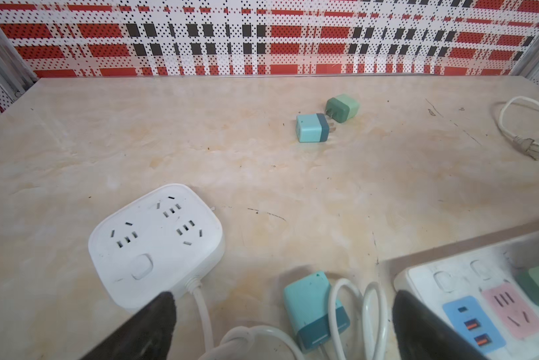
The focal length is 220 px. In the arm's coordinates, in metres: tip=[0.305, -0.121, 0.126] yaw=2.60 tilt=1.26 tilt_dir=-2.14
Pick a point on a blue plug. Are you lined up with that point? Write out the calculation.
Blue plug: pixel (315, 312)
Spot straight below the gripper: (273, 359)
Offset right in the image ≈ 0.032 m
Offset up in the image ≈ 0.024 m
Image right, in the arm's axes = (cos(yaw), sin(yaw)) = (cos(2.60), sin(2.60)) = (-0.857, 0.516)
Image up, in the arm's axes = (-sin(yaw), cos(yaw)) = (-0.516, -0.857)
Move = offset right × image right + offset up × image up = 0.032 × (-0.857, 0.516) + 0.024 × (-0.516, -0.857) = (-0.040, -0.004) m
Goal = tip + move = (0.305, -0.121) + (-0.040, -0.004) = (0.265, -0.125) m
Length of the move = √((-0.040)² + (-0.004)²) = 0.040 m
Lined up (within 0.02 m)? 0.040 ≥ 0.02, so no
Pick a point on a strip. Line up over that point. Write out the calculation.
Strip: pixel (457, 284)
Spot straight below the gripper: (273, 359)
Offset right in the image ≈ 0.158 m
Offset up in the image ≈ 0.044 m
Image right, in the arm's axes = (cos(yaw), sin(yaw)) = (cos(2.60), sin(2.60)) = (-0.857, 0.516)
Image up, in the arm's axes = (-sin(yaw), cos(yaw)) = (-0.516, -0.857)
Move = offset right × image right + offset up × image up = 0.158 × (-0.857, 0.516) + 0.044 × (-0.516, -0.857) = (-0.158, 0.044) m
Goal = tip + move = (0.305, -0.121) + (-0.158, 0.044) = (0.147, -0.077) m
Length of the move = √((-0.158)² + 0.044²) = 0.164 m
Lined up before the move (within 0.02 m)? 0.164 ≥ 0.02, so no
